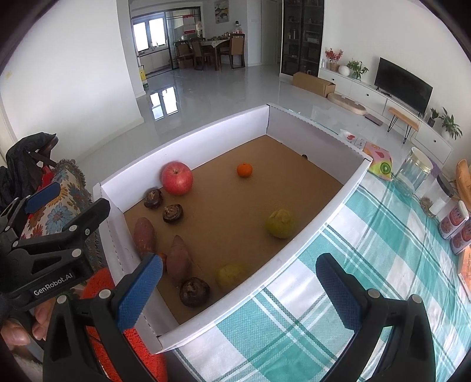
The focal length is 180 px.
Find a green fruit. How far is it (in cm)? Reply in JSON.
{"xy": [280, 223], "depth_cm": 28.9}
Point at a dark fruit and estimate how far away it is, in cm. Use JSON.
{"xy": [193, 291], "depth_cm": 23.6}
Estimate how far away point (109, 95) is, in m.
1.207
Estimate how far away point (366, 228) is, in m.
0.320
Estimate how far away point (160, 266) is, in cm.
10.0
